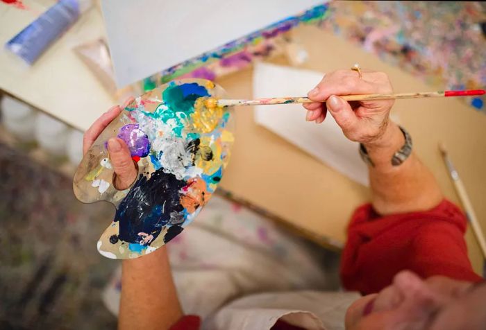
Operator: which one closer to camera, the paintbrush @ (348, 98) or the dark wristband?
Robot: the paintbrush
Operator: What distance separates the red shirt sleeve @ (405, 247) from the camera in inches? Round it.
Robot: approximately 22 in
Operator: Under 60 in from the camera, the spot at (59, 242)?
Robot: yes
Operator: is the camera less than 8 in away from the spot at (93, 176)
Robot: no
